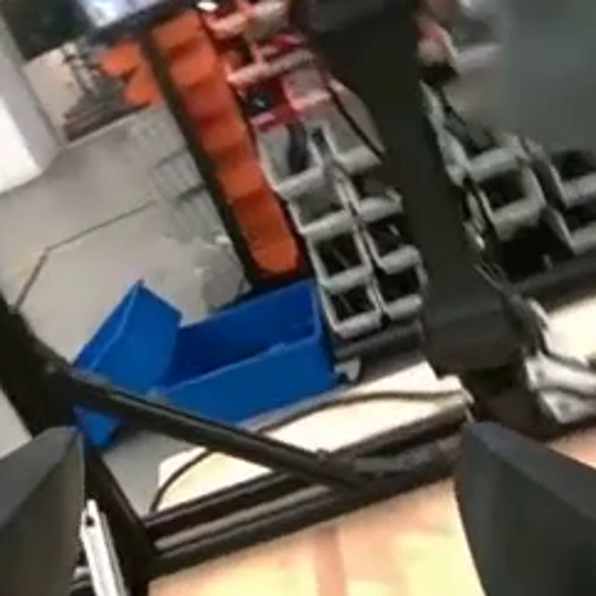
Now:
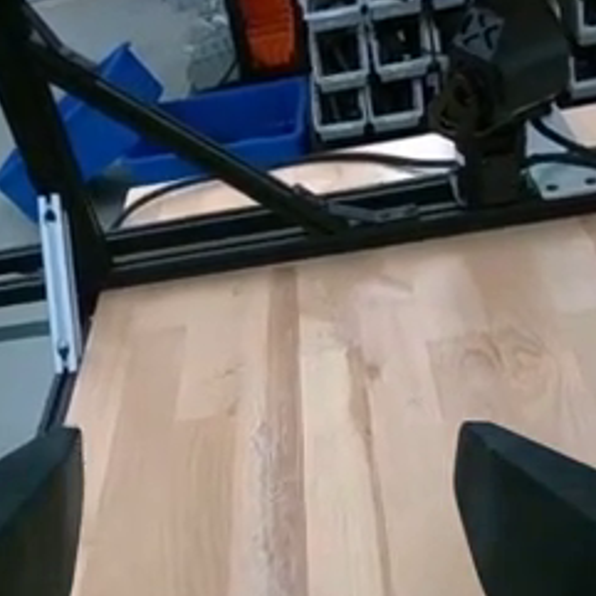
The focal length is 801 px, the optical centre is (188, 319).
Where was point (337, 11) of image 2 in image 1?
[328, 219]
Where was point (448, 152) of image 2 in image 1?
[455, 385]
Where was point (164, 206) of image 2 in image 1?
[194, 480]
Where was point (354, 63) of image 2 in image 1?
[355, 259]
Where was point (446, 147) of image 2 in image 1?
[451, 381]
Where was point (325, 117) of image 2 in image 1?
[340, 314]
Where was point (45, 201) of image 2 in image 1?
[83, 508]
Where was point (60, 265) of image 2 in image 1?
[106, 570]
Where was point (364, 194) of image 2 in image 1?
[383, 440]
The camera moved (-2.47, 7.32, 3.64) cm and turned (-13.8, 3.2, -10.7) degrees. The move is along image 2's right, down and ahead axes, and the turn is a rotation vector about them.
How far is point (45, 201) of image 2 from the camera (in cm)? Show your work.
Match in image 1: (83, 508)
Lens distortion: small
With the camera's turn undone = (83, 508) rotated by (13.8, -3.2, 10.7) degrees = (25, 287)
Disparity in y = 287 - 201 = 86 px
Pixels from centre = 287 - 319 = -32 px
Depth = (focal length * move down - pixels from centre * move ahead) / disparity = (801 * 7.32 - (-32) * 3.64) / 86 = (5863.32 - (-116.48)) / 86 = 5979.8 / 86 = 69.5 cm
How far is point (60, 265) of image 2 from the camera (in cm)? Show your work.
Match in image 1: (106, 570)
Lens distortion: small
With the camera's turn undone = (106, 570) rotated by (13.8, -3.2, 10.7) degrees = (39, 349)
Disparity in y = 349 - 265 = 84 px
Pixels from centre = 349 - 319 = 30 px
Depth = (focal length * move down - pixels from centre * move ahead) / disparity = (801 * 7.32 - 30 * 3.64) / 84 = (5863.32 - 109.2) / 84 = 5754.12 / 84 = 68.5 cm
